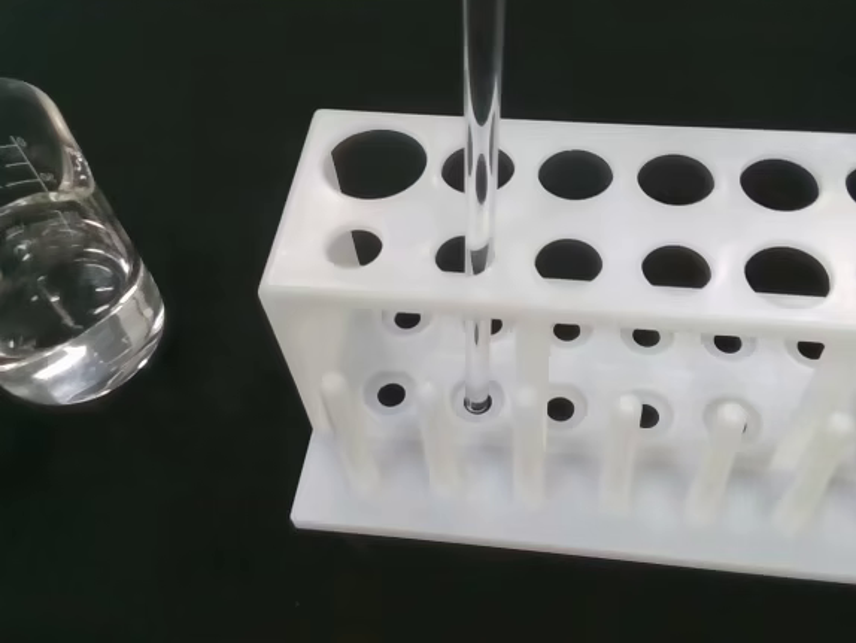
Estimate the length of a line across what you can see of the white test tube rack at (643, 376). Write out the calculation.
True size ≈ 13.2 cm
Opposite edges: (596, 555), (633, 126)
Size in pixels = sqrt((633 - 596)^2 + (555 - 126)^2) = 431 px
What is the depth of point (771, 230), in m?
0.25
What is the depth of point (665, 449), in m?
0.30
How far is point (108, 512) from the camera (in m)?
0.30
